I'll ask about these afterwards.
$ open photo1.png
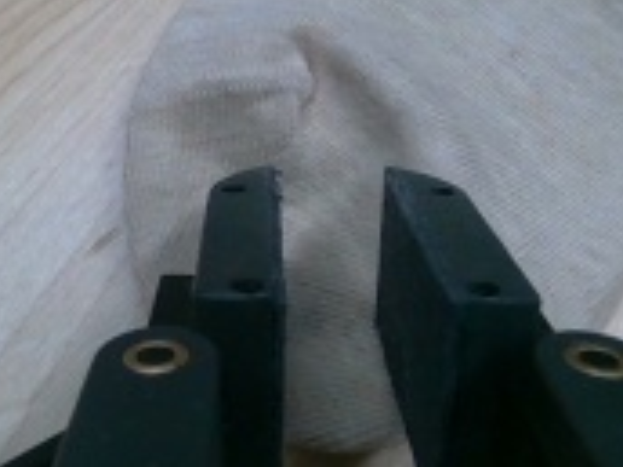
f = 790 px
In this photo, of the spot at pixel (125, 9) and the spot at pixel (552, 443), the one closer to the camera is the spot at pixel (552, 443).
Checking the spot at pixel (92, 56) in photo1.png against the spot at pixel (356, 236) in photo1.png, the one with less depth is the spot at pixel (356, 236) in photo1.png.
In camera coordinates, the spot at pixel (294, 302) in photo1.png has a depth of 9.8 centimeters.
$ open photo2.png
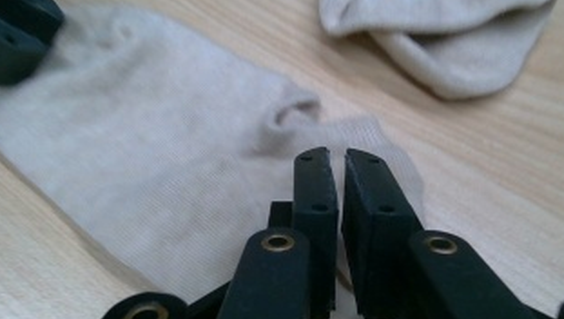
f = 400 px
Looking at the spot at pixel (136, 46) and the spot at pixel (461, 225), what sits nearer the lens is the spot at pixel (461, 225).
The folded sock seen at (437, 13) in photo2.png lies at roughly 14.7 centimeters from the camera.
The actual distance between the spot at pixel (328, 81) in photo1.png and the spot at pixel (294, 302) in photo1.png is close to 3.4 centimeters.
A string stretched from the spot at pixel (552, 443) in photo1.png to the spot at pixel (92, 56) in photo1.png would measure 9.6 centimeters.
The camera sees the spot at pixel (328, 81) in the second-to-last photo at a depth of 11.3 centimeters.
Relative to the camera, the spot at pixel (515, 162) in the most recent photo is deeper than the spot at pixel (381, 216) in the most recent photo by 6.4 centimeters.
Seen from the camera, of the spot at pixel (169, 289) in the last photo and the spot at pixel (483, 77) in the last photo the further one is the spot at pixel (483, 77) in the last photo.
